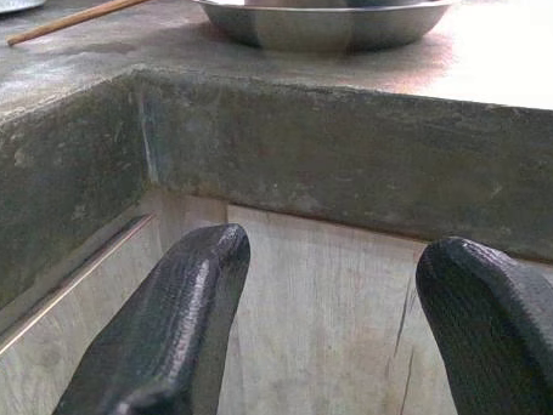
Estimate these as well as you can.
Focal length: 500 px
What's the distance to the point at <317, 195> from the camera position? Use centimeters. About 27 cm from the camera.
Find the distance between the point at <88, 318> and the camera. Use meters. Somewhere near 0.27 m.
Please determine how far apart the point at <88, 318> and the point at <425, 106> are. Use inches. They're about 8 in apart.
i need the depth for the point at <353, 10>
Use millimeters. 262 mm, roughly.
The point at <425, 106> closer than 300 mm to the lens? yep
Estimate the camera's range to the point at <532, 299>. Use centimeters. 7 cm.
